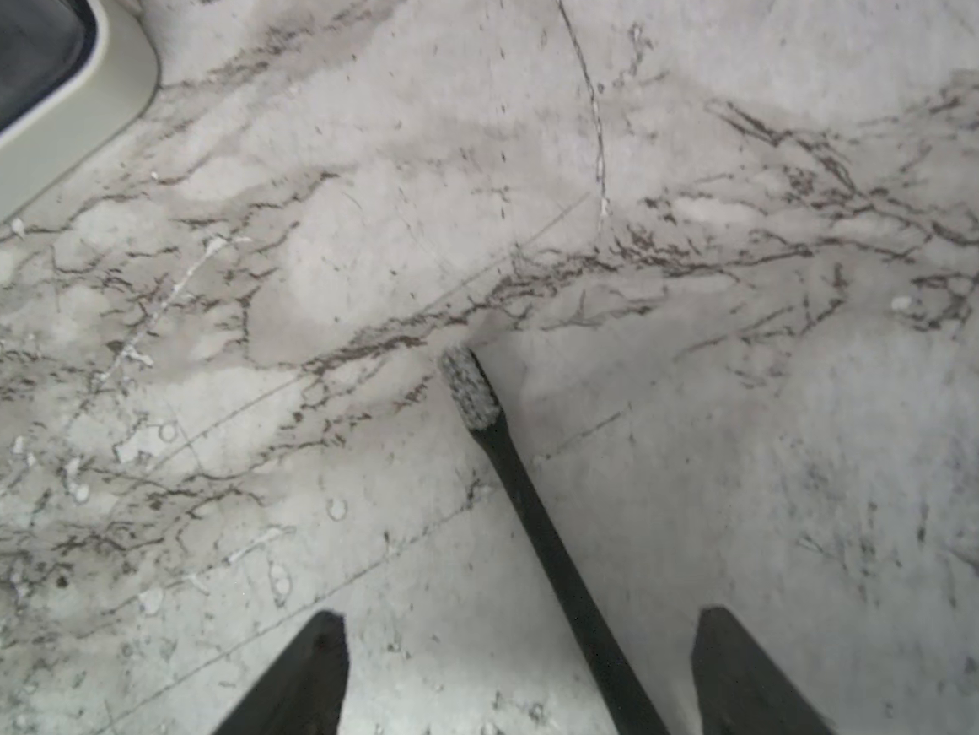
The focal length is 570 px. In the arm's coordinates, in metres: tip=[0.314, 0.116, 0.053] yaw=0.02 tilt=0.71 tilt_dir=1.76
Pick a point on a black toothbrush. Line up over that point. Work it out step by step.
Black toothbrush: at (548, 537)
Spot straight below the gripper: (548, 598)
Gap right in the image ≈ -0.001 m
Gap up in the image ≈ 0.013 m
Image right, in the arm's axes = (cos(yaw), sin(yaw)) = (cos(0.02), sin(0.02)) = (1.000, 0.020)
Image up, in the arm's axes = (-sin(yaw), cos(yaw)) = (-0.020, 1.000)
Move = gap right * image right + gap up * image up = -0.001 * (1.000, 0.020) + 0.013 * (-0.020, 1.000) = (-0.001, 0.013) m
New position = tip + move = (0.314, 0.116) + (-0.001, 0.013) = (0.313, 0.129) m
Distance to move = sqrt((-0.001)^2 + 0.013^2) = 0.013 m
Lined up to begin with (within 0.02 m)? 0.013 < 0.02, so yes
